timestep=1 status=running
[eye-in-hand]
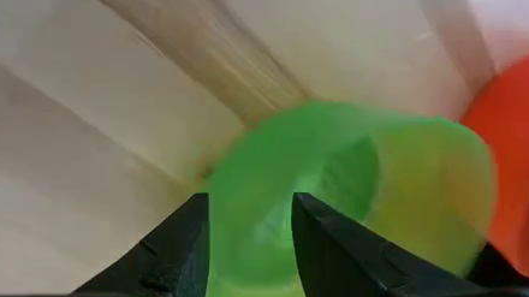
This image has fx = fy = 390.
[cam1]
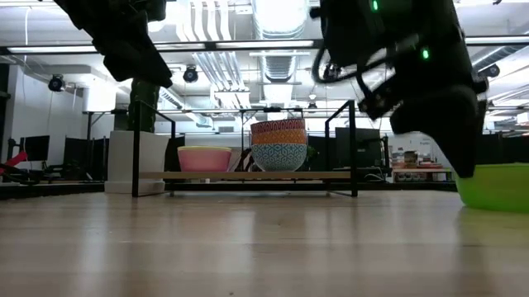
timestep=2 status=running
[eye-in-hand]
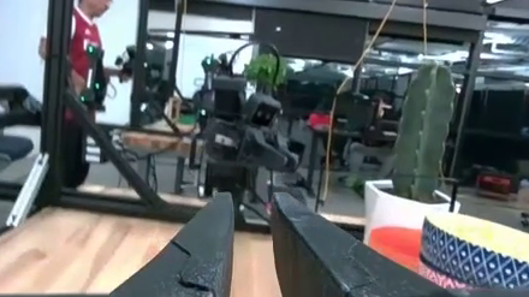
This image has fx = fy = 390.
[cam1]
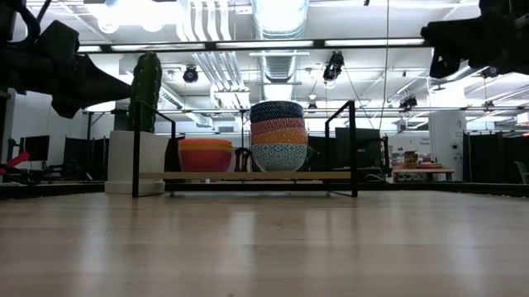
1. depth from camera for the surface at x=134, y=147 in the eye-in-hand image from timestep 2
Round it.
Around 185cm.
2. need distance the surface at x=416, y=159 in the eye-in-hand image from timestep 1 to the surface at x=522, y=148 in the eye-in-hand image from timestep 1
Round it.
Around 4cm.
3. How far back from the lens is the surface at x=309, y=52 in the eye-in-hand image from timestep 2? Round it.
Around 474cm.
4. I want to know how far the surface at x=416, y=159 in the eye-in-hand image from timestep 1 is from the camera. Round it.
Around 17cm.
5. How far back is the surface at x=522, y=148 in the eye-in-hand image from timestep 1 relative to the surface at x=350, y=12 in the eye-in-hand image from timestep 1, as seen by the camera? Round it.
Around 3cm.
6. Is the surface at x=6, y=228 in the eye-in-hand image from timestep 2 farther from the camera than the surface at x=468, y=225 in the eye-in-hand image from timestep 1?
Yep.
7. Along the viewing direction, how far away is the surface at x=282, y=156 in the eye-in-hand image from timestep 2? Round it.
Around 61cm.
